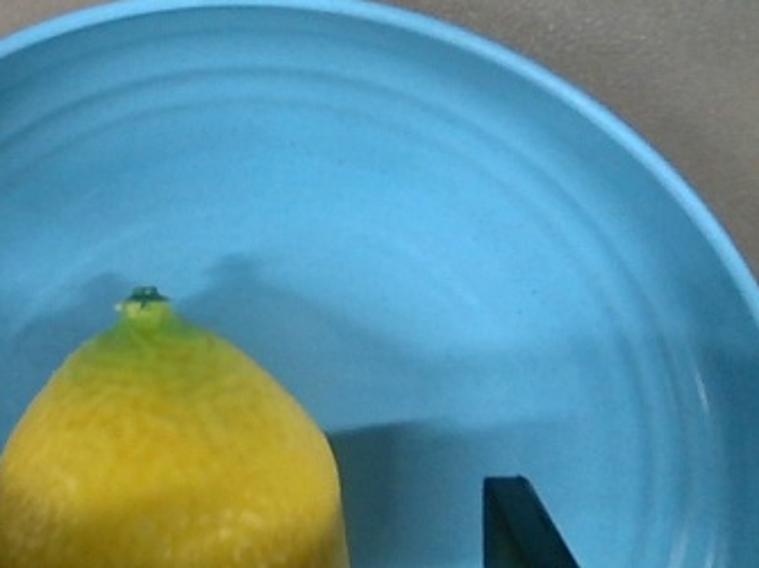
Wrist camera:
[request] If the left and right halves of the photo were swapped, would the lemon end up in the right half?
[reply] Yes
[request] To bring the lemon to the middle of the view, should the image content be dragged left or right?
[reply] Right
